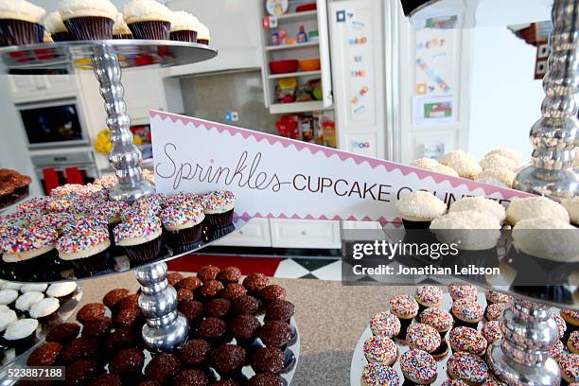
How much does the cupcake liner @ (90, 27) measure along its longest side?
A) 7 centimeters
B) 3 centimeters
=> A) 7 centimeters
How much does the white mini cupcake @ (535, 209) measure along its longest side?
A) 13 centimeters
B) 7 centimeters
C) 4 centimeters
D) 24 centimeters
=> B) 7 centimeters
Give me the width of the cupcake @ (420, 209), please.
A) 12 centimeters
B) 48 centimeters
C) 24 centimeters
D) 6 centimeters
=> D) 6 centimeters
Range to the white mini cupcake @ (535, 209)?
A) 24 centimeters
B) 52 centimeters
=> B) 52 centimeters
